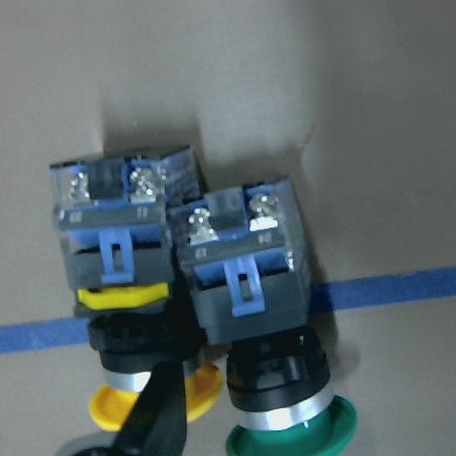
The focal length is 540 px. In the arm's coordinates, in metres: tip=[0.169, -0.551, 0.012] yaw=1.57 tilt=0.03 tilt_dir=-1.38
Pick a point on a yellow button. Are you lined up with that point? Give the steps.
Yellow button: at (114, 224)
Where the gripper would land: (342, 340)
Gap right in the picture ~ -0.058 m
Gap up in the picture ~ 0.049 m
Picture right, in the arm's axes = (cos(yaw), sin(yaw)) = (cos(1.57), sin(1.57)) = (0.001, 1.000)
Picture up, in the arm's axes = (-sin(yaw), cos(yaw)) = (-1.000, 0.001)
Move = gap right * picture right + gap up * picture up = -0.058 * (0.001, 1.000) + 0.049 * (-1.000, 0.001) = (-0.049, -0.058) m
New position = tip + move = (0.169, -0.551) + (-0.049, -0.058) = (0.120, -0.609) m
Distance to move = sqrt((-0.049)**2 + (-0.058)**2) = 0.076 m
Lined up (within 0.02 m)? 0.076 >= 0.02, so no
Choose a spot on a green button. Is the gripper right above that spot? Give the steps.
Green button: at (266, 294)
Where the gripper would land: (342, 340)
Gap right in the picture ~ -0.020 m
Gap up in the picture ~ 0.029 m
Picture right, in the arm's axes = (cos(yaw), sin(yaw)) = (cos(1.57), sin(1.57)) = (0.001, 1.000)
Picture up, in the arm's axes = (-sin(yaw), cos(yaw)) = (-1.000, 0.001)
Move = gap right * picture right + gap up * picture up = -0.020 * (0.001, 1.000) + 0.029 * (-1.000, 0.001) = (-0.029, -0.020) m
New position = tip + move = (0.169, -0.551) + (-0.029, -0.020) = (0.140, -0.571) m
Distance to move = sqrt((-0.029)**2 + (-0.020)**2) = 0.035 m
Lined up (within 0.02 m)? 0.035 >= 0.02, so no
